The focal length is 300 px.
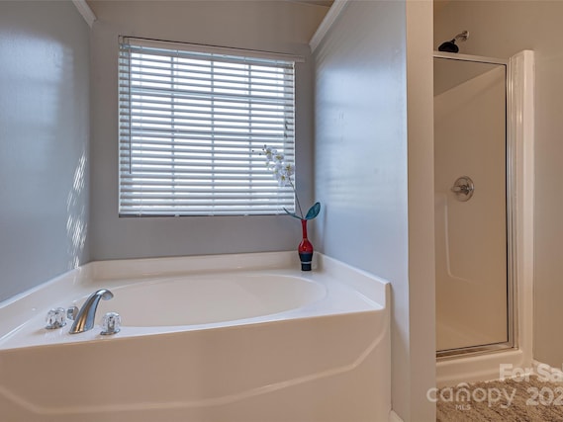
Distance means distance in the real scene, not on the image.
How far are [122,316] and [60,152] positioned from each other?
94cm

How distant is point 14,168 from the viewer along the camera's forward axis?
1183 millimetres

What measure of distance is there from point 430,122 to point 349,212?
0.64m

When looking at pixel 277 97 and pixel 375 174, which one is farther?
pixel 277 97

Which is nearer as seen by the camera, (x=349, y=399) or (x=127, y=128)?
(x=349, y=399)

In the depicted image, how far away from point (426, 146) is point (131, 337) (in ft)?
4.39

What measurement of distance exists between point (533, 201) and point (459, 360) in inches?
41.0

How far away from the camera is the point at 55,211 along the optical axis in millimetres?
1475

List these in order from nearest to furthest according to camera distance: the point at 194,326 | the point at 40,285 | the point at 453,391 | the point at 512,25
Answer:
the point at 194,326 < the point at 40,285 < the point at 453,391 < the point at 512,25

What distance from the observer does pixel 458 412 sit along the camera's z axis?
4.65ft

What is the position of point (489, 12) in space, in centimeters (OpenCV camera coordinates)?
(142, -136, 202)

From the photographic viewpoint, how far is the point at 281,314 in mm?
1235

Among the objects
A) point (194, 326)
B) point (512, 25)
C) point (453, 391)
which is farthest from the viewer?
point (512, 25)

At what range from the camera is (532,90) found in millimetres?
1768

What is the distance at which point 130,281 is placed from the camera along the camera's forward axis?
184cm

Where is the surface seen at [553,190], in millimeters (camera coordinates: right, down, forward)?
(1536, -118, 1657)

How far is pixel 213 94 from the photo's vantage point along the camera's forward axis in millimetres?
2070

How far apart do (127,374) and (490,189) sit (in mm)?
2261

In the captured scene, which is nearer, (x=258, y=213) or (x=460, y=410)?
(x=460, y=410)

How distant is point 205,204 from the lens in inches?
81.5

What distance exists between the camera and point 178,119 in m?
2.02

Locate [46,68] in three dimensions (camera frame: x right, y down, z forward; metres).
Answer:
(-1.11, -0.67, 1.41)

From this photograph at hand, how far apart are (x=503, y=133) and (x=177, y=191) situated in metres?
2.15
